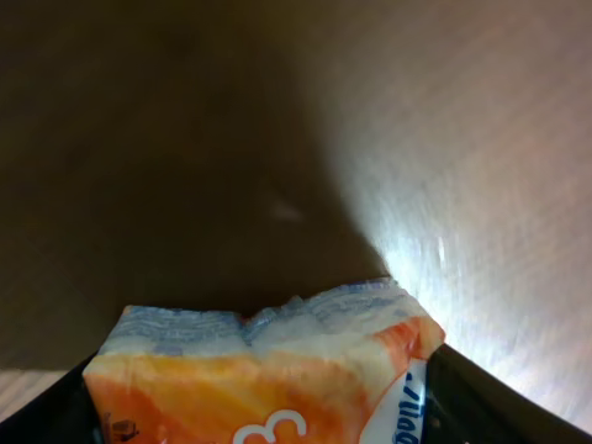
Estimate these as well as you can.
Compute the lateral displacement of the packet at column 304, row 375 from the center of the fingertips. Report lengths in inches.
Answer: Right 0.3 inches
